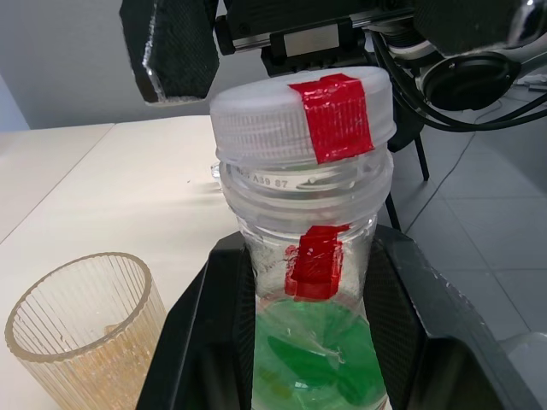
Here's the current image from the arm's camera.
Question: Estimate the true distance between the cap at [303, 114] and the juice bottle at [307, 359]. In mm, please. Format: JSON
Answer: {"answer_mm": 67}

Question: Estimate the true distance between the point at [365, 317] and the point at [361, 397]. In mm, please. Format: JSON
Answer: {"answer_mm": 26}

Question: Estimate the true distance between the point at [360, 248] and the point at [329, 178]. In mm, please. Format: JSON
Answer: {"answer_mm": 21}

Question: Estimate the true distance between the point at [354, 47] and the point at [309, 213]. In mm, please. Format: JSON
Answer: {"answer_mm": 81}

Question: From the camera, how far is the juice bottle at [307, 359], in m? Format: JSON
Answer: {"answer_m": 0.091}

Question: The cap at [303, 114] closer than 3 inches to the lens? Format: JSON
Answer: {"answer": true}

